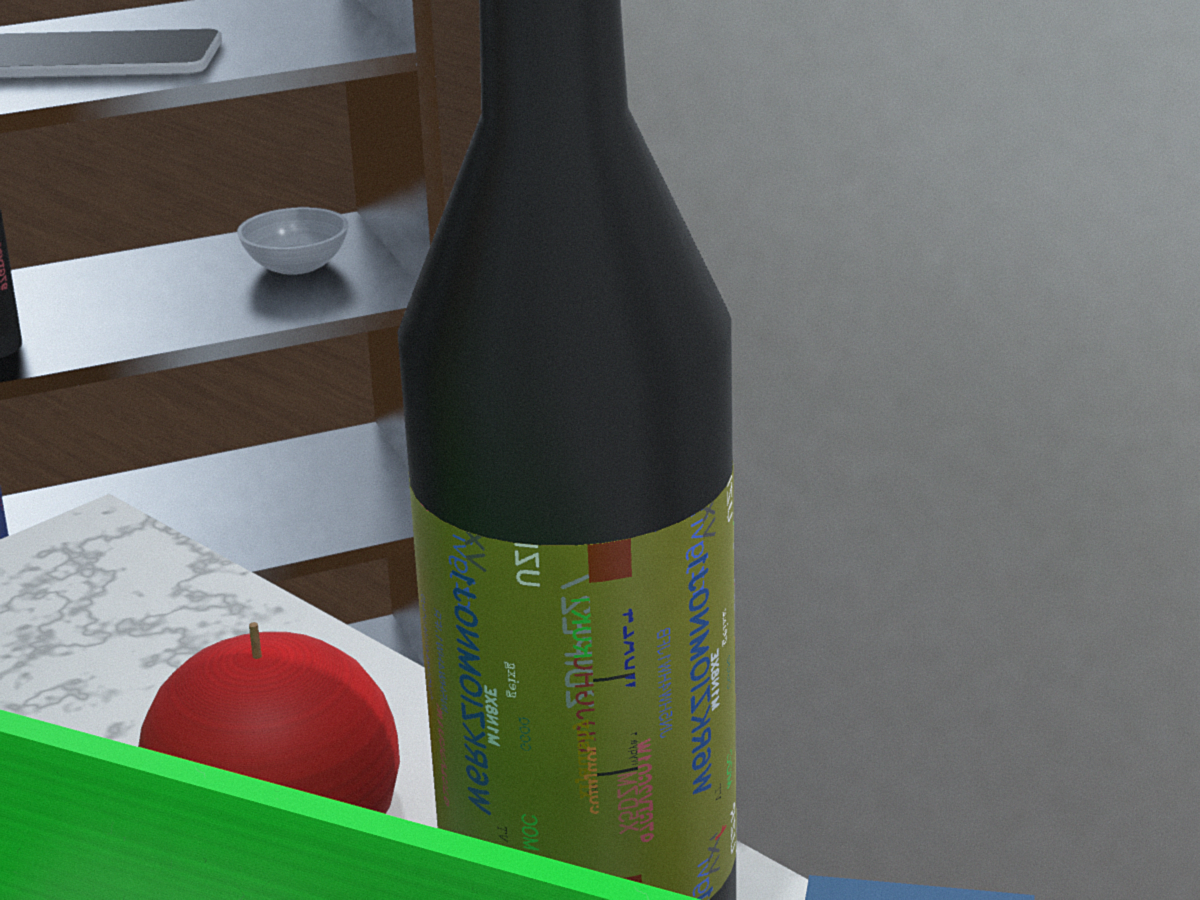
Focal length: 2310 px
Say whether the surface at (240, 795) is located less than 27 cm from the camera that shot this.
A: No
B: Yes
A: No
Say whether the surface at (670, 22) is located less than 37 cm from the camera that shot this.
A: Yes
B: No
B: No
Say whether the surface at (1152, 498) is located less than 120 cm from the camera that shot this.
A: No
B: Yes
B: Yes
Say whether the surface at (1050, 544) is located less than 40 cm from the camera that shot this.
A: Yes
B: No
B: No
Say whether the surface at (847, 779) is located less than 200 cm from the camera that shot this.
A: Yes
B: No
A: Yes
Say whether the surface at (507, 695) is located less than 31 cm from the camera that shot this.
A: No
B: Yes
A: No
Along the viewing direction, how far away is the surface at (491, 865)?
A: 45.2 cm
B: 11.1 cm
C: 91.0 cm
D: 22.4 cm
A: 45.2 cm
